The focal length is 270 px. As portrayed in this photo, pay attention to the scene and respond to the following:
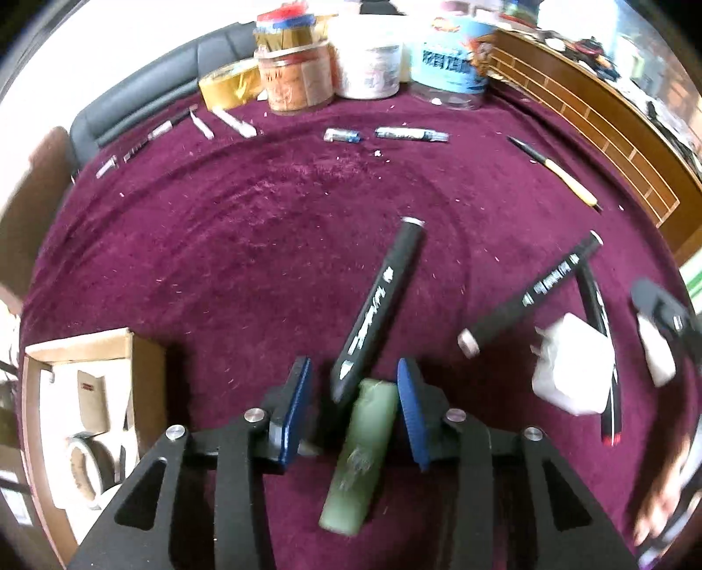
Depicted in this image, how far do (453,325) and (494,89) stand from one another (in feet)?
1.120

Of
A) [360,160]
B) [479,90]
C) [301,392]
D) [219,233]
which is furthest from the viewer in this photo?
[479,90]

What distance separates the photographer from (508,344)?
136 millimetres

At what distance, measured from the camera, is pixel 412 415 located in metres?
0.087

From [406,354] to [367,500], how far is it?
0.254ft

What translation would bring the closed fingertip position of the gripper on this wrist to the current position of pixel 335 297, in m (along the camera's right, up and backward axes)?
(-0.010, 0.034, -0.022)

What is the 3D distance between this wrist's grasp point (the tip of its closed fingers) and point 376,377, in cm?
1.4

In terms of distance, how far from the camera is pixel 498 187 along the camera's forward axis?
188 millimetres

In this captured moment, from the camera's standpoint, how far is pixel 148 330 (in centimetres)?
14.7

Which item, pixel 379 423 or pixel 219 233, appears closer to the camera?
pixel 379 423

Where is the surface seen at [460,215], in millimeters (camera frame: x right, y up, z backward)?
(77, 58, -175)

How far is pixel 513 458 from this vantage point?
60mm

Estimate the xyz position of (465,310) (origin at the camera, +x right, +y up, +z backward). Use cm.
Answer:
(6.5, -0.8, -14.6)

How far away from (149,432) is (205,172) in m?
0.223

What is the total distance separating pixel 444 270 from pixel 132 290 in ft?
0.757

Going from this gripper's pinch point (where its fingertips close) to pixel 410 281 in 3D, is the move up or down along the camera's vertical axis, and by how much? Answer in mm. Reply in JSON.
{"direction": "up", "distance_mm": 44}

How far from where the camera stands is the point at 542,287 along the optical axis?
12.8 centimetres

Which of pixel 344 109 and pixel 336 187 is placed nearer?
pixel 336 187

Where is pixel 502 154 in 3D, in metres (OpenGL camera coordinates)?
(0.147, 0.140, -0.208)

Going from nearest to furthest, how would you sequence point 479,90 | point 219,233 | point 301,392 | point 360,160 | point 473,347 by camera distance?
point 301,392
point 473,347
point 219,233
point 360,160
point 479,90

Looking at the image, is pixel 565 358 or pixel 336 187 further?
pixel 336 187

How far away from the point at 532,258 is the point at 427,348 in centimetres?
10.5

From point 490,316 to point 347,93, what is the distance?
0.930 ft

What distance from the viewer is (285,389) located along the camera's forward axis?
0.303ft

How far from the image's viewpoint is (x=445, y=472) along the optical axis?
0.063 metres

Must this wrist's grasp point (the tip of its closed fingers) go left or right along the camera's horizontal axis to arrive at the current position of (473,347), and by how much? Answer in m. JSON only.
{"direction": "right", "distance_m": 0.061}

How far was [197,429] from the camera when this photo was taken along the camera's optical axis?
0.121m
